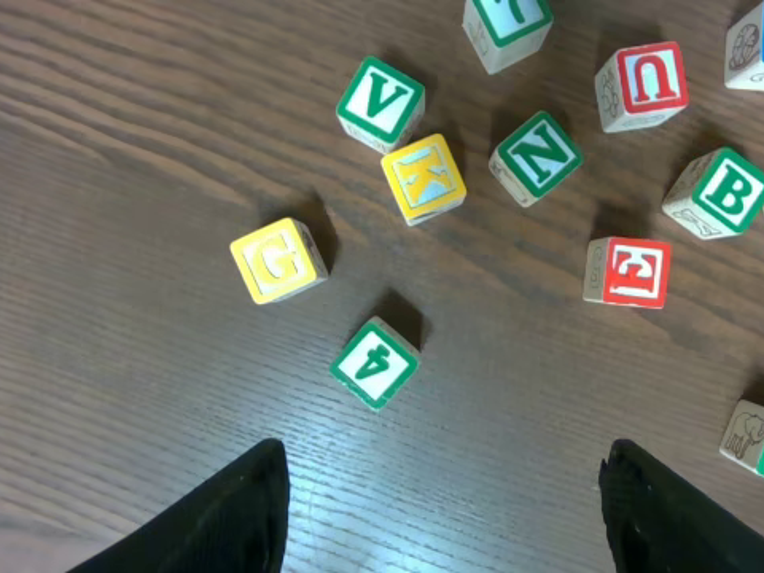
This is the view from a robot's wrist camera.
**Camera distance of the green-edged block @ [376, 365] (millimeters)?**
about 229 millimeters

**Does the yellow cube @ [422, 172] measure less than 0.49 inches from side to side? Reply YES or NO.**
NO

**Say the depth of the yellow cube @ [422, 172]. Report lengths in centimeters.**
about 22.8 centimeters

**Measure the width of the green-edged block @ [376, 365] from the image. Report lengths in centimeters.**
about 3.0 centimeters

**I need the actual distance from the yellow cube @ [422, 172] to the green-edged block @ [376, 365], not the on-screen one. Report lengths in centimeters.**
about 8.7 centimeters

